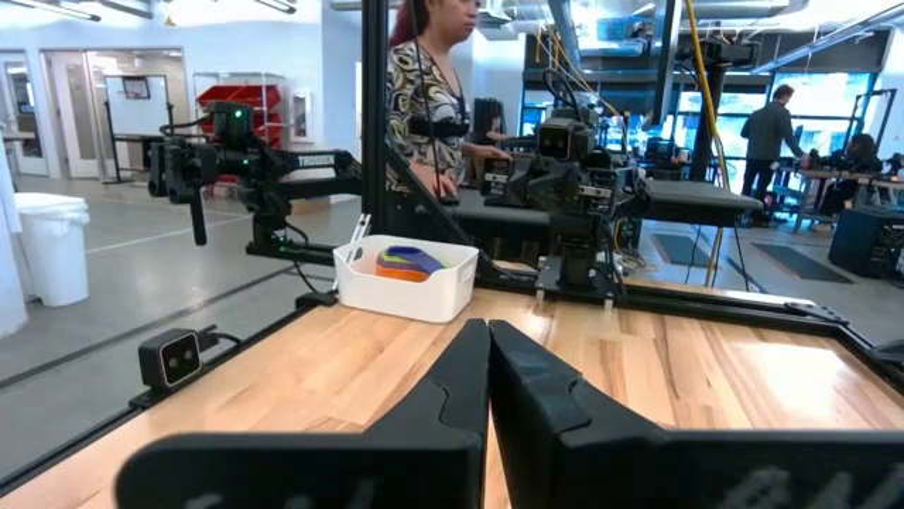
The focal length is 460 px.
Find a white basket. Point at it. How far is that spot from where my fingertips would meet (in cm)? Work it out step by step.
Where the fingertips would meet: at (492, 336), depth ≈ 10.9 cm
White basket: at (431, 301), depth ≈ 63.3 cm
Ahead = object depth − fingertip depth = 63.3 − 10.9 = 52.4 cm
Right of the fingertips ≈ -3.3 cm
Down from the fingertips ≈ 4.2 cm
Total distance = √(ahead² + right² + down²) = √(52.4² + (-3.3)² + 4.2²) = 52.7 cm
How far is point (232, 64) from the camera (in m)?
5.314
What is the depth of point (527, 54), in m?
5.126
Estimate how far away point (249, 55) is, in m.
5.285
